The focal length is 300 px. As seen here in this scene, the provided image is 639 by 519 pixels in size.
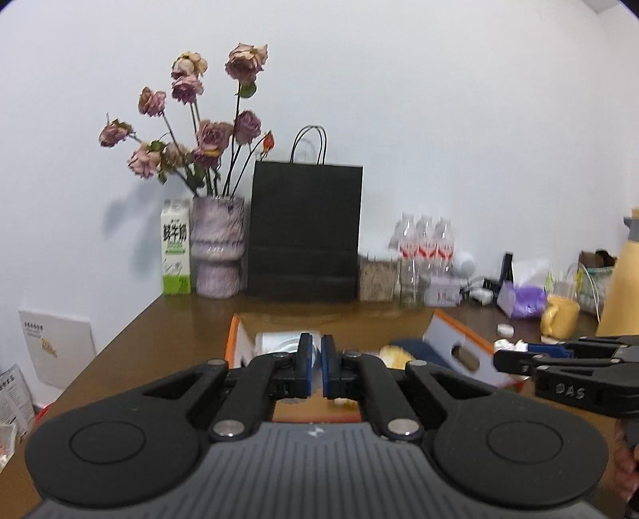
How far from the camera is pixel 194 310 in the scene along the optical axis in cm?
60.4

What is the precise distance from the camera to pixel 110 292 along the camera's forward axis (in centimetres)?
76.9

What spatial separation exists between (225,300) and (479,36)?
1198 mm

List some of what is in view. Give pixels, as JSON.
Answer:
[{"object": "white paper", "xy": [509, 344]}]

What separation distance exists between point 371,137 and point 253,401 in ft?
2.650

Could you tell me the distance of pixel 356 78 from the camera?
71.4 cm

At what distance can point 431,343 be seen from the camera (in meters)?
0.467

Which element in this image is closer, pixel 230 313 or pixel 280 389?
pixel 280 389

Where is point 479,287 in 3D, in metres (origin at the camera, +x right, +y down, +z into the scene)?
(0.517, 0.063, 0.852)

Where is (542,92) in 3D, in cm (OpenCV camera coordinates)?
(88.6, -68.9, 76.1)

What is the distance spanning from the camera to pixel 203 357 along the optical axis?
42.4 cm

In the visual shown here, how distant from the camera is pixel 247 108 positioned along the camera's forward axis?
0.707 meters

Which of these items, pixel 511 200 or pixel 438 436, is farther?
pixel 511 200

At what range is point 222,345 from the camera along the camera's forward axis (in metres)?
0.474

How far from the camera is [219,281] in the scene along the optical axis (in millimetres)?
689

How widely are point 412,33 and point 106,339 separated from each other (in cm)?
140.8

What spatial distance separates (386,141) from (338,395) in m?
0.794

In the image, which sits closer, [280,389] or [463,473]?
[463,473]
